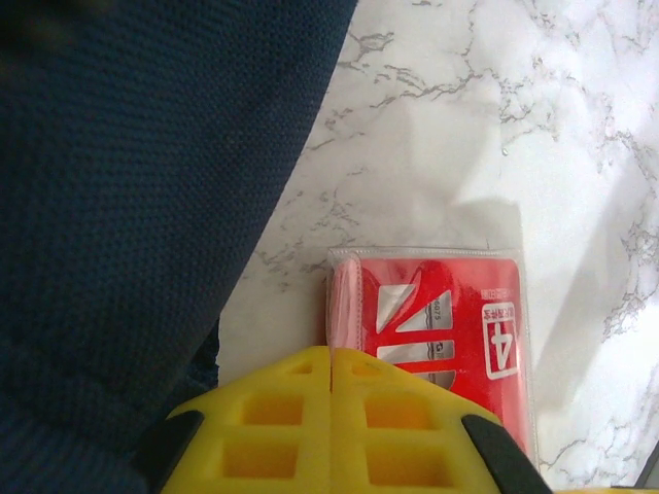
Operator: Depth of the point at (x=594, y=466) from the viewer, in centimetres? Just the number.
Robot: 19.4
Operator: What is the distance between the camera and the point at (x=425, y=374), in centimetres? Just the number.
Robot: 11.1
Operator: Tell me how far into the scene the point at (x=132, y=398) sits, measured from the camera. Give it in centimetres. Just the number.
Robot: 6.0
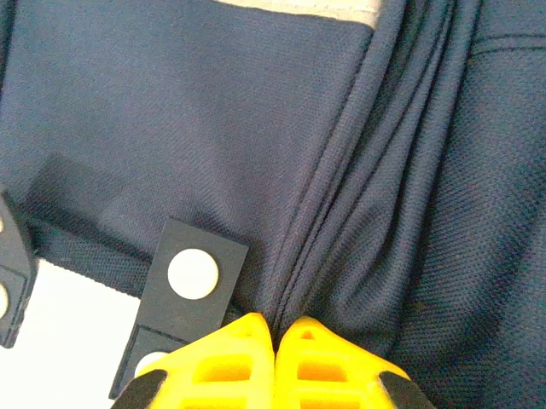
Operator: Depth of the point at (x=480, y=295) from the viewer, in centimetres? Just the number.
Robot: 7.9
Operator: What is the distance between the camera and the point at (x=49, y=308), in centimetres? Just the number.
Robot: 10.8
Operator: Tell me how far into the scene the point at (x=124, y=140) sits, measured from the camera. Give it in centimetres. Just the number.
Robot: 11.3
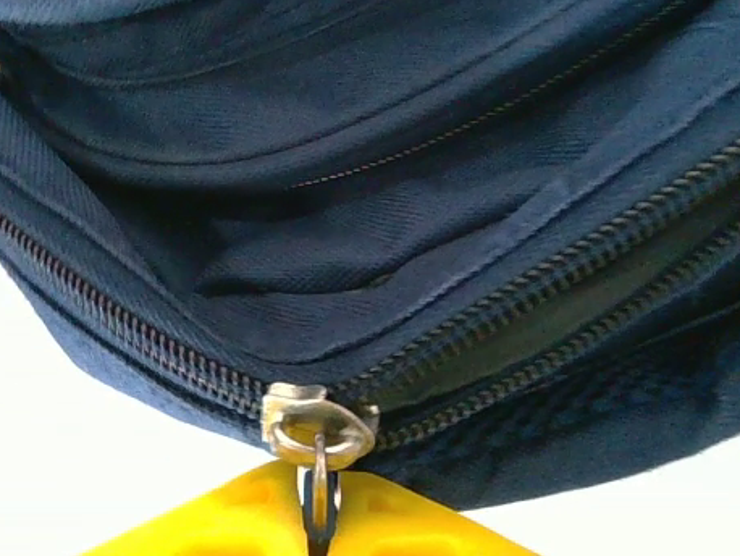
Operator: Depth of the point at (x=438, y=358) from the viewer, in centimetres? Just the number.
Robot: 7.9
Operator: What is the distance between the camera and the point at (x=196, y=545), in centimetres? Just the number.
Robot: 7.0
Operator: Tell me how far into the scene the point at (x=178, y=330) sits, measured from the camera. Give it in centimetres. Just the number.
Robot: 7.8
